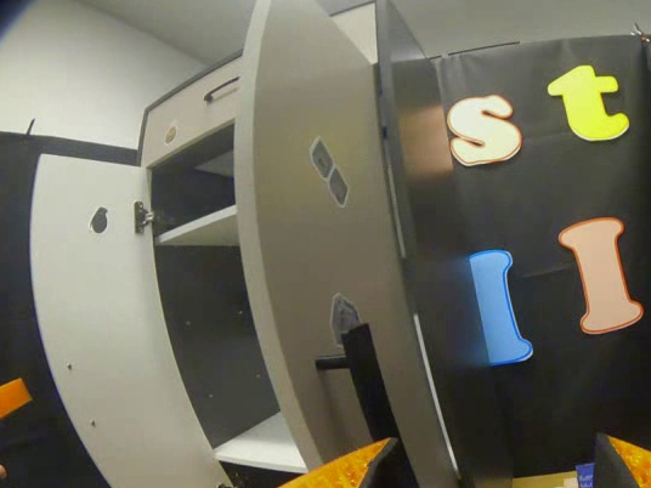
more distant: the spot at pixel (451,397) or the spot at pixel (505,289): spot at pixel (505,289)
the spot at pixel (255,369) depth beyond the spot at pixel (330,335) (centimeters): 59
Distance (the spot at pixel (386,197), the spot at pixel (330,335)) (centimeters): 22
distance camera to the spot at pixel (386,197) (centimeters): 43
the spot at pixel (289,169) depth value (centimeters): 26
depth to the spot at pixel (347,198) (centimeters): 33
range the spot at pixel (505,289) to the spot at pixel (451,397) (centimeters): 50
